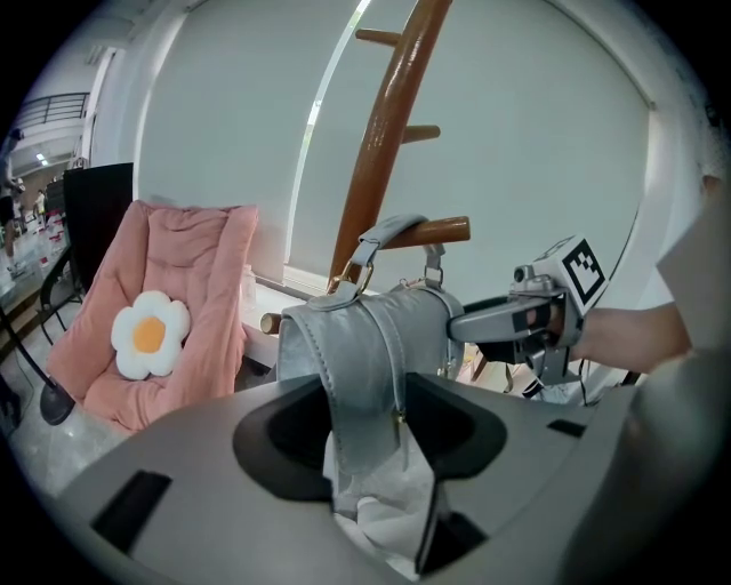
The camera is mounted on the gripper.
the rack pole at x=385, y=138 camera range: 0.114 metres
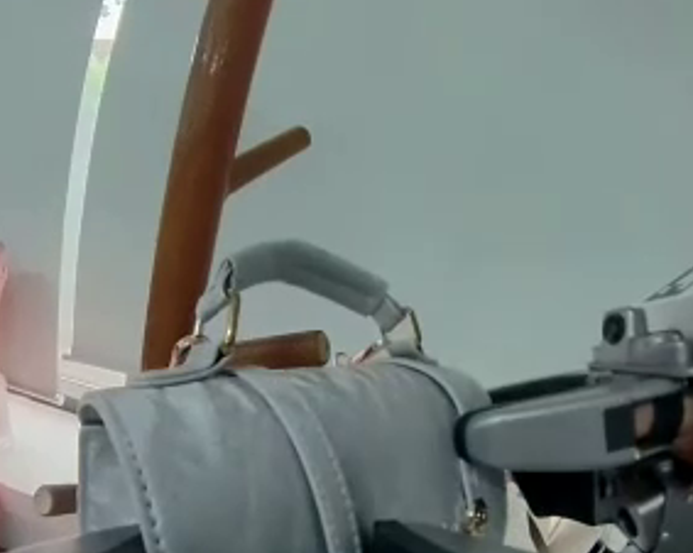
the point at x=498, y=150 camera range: 0.673 metres
